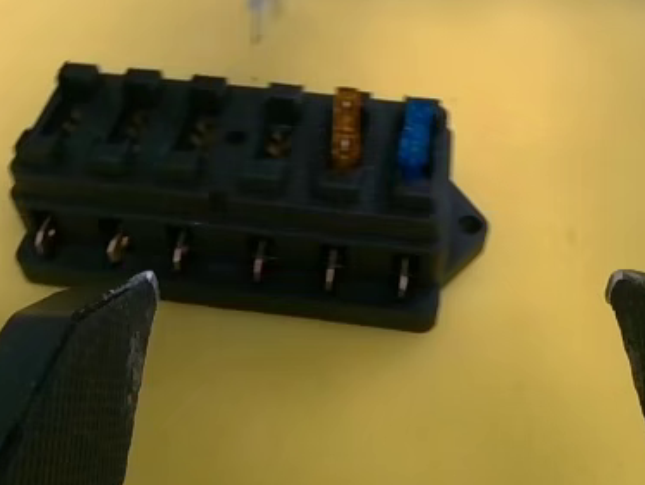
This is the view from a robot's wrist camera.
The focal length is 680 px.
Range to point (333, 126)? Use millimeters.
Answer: 133 millimeters
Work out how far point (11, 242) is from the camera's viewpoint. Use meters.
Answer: 0.15 meters
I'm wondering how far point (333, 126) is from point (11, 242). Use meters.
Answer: 0.08 meters
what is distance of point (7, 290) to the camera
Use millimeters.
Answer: 146 millimeters
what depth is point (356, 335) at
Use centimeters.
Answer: 14 centimeters
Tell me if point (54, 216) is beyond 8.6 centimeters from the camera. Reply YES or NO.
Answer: YES
